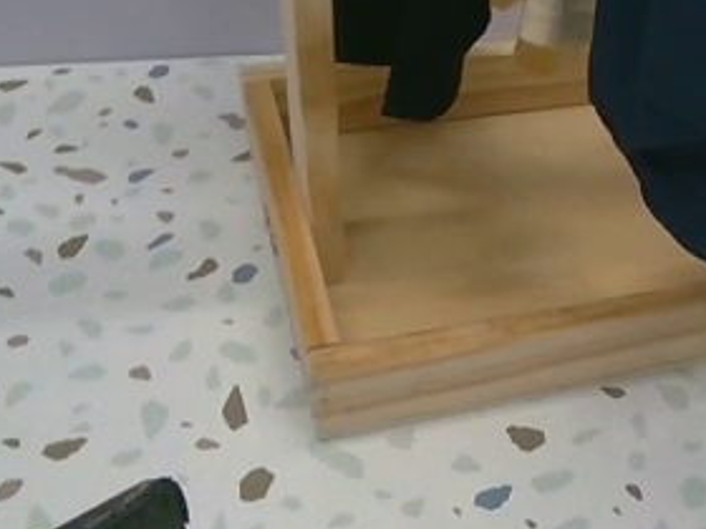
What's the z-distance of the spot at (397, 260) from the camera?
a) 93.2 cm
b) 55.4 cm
b)

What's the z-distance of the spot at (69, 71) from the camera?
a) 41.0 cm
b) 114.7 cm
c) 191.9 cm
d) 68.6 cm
d)

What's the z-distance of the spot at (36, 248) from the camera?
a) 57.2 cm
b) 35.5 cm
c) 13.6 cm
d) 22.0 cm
a)

